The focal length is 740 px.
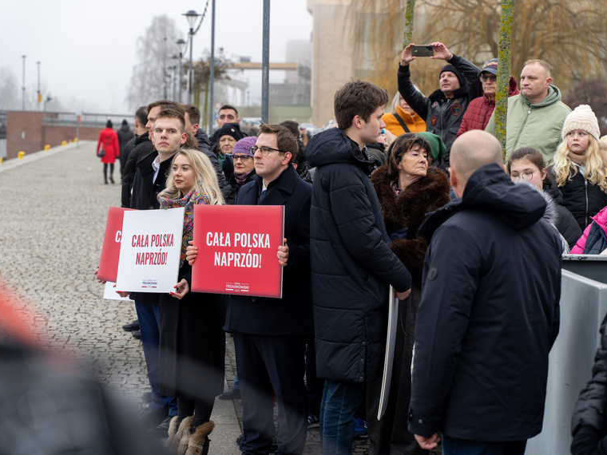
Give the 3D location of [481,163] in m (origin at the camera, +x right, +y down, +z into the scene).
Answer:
(0.74, -0.27, 3.07)

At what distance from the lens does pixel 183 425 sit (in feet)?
16.0

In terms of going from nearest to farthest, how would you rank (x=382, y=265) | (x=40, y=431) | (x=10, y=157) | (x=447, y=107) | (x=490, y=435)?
(x=40, y=431), (x=490, y=435), (x=382, y=265), (x=447, y=107), (x=10, y=157)

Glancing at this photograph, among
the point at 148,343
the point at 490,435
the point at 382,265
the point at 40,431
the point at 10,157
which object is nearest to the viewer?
the point at 40,431

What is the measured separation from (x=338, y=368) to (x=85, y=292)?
6809mm

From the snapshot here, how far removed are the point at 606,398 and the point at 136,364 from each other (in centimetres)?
186

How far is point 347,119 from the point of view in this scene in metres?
4.30

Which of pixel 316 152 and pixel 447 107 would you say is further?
pixel 447 107

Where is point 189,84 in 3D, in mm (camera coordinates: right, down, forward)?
(-5134, -6468, 33363)

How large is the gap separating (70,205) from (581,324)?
18530mm

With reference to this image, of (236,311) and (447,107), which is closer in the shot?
(236,311)

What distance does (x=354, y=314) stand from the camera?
4.12 m

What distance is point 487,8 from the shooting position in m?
22.2

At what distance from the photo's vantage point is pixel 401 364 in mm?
4716

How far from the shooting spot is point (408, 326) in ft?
15.4

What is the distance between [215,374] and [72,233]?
11296 mm

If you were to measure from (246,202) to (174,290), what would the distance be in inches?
29.5

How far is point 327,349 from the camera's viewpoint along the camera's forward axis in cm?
417

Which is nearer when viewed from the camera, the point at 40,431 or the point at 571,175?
the point at 40,431

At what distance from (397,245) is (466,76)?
3157 mm

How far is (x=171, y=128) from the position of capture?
559 centimetres

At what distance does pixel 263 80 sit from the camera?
9.49m

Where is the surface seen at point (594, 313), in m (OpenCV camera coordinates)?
(1.33, 0.39, 3.37)
